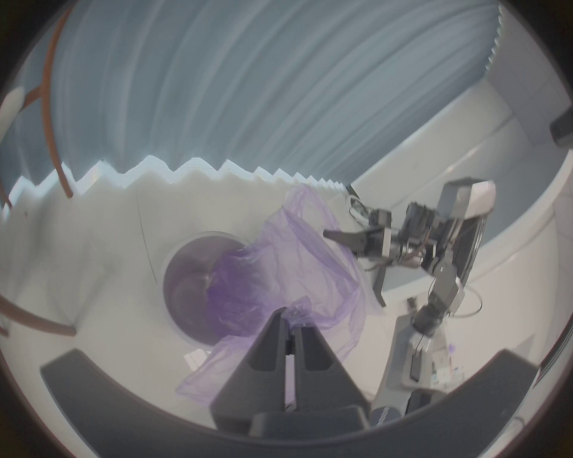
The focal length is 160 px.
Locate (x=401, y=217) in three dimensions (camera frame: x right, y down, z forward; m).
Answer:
(1.521, -0.149, 1.762)

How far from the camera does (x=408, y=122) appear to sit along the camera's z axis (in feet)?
3.596

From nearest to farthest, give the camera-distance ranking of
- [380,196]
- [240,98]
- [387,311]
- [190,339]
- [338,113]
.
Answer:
[190,339] < [240,98] < [338,113] < [387,311] < [380,196]

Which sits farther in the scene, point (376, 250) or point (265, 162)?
point (265, 162)

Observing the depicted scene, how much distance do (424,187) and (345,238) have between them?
216.5cm

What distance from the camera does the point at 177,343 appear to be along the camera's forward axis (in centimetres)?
31.3

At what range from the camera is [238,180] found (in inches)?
32.35

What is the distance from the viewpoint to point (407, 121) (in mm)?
1077

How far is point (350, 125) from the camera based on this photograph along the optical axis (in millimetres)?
895

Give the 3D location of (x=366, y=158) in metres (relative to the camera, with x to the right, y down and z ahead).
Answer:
(0.882, -0.776, 1.504)

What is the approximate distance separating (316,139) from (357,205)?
1.262m

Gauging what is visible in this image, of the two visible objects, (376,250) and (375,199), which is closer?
(376,250)

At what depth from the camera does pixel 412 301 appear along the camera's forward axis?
65.21 inches

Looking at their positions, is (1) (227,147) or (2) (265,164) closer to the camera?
(1) (227,147)

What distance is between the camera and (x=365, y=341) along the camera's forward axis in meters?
0.798

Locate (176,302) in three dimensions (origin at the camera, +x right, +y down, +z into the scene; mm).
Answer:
(-302, 203, 346)

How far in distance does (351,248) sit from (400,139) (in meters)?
2.049

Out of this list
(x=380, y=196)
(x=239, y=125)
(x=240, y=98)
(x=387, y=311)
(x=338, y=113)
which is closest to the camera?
(x=240, y=98)

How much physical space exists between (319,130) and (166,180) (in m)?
0.878

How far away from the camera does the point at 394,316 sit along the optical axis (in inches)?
48.69

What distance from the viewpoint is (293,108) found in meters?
0.583

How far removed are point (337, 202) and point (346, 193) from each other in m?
0.560

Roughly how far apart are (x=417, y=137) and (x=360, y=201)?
115.9 cm
